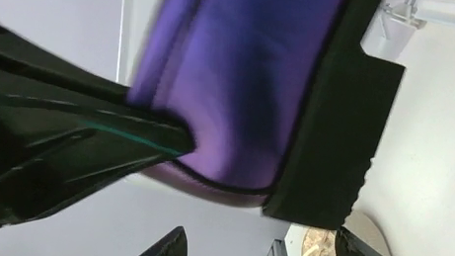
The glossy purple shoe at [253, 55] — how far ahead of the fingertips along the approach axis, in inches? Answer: For the fingertips to be even with the glossy purple shoe at [253, 55], the arm must advance 1.5 inches.
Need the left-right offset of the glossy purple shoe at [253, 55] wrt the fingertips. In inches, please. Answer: The arm's lateral step to align the jaws with the glossy purple shoe at [253, 55] is 0.1 inches to the left.
